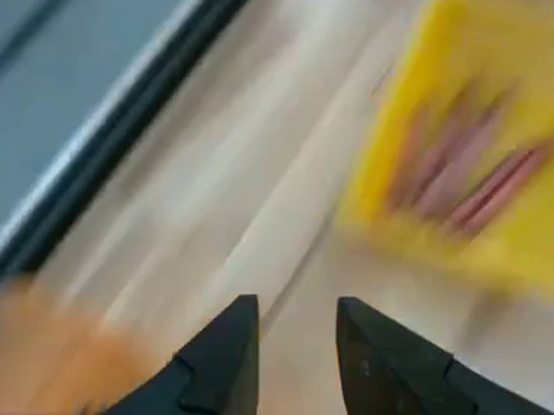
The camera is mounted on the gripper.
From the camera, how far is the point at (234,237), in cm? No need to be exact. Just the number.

29

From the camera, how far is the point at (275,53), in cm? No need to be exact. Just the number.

34

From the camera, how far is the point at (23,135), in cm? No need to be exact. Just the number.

134

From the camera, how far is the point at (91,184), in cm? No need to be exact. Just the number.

31

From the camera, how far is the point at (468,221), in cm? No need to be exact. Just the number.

28

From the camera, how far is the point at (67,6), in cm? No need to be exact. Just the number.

150

